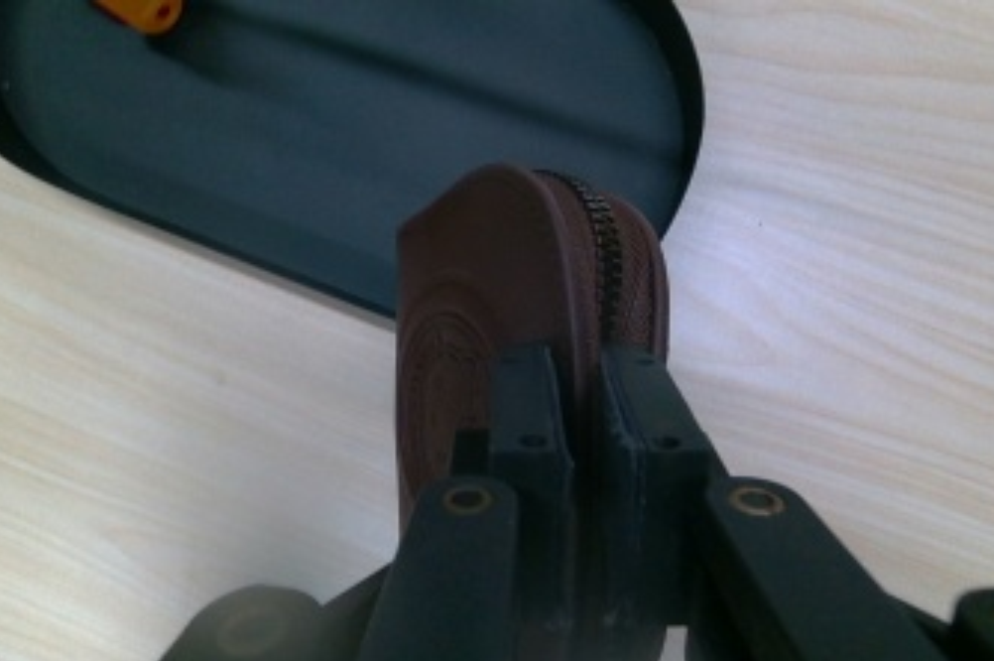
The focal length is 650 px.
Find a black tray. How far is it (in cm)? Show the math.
Location: (272, 126)
Edges: (4, 157), (694, 157)
Apparent size = 694 − 4 = 690 px
Real size ≈ 26.2 cm
Distance from the camera = focal length × real size ÷ apparent size = 650 × 26.2 ÷ 690 = 24.7 cm
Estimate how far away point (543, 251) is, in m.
0.114
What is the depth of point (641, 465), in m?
0.075
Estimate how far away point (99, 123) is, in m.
0.265
